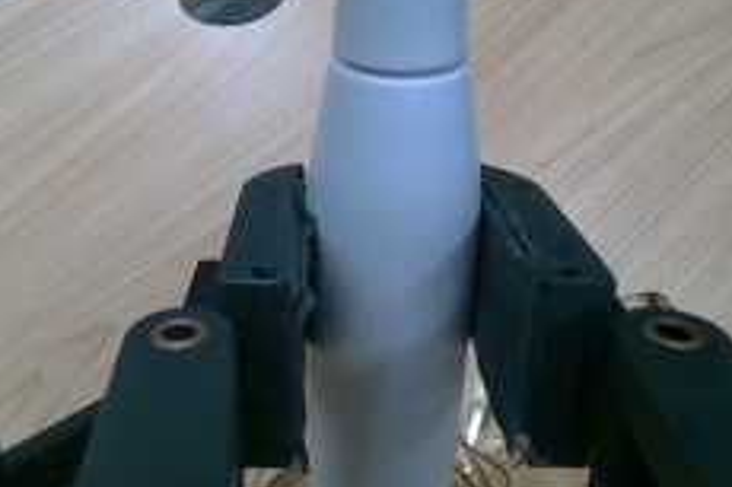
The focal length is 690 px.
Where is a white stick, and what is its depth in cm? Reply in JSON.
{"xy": [396, 144], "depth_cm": 8.6}
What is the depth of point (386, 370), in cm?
9.6
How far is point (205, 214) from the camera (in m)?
0.247
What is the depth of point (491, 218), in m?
0.092
